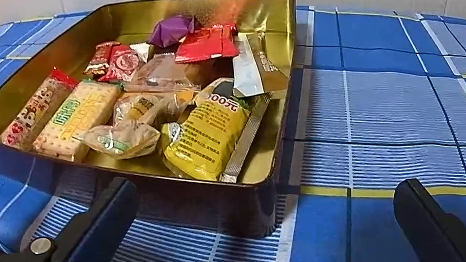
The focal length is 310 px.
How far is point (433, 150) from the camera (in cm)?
21.3
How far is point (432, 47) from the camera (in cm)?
35.1
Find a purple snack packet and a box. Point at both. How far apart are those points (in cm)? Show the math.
Purple snack packet: at (174, 28), depth ≈ 34.9 cm
Box: at (235, 208), depth ≈ 14.7 cm
Gap in the image plane ≈ 16.2 cm
Depth gap = 34.9 - 14.7 = 20.2 cm
Straight-line distance = √(gap in the image plane² + depth gap²) = √(16.2² + 20.2²) = 25.9 cm
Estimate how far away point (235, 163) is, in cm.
20.1
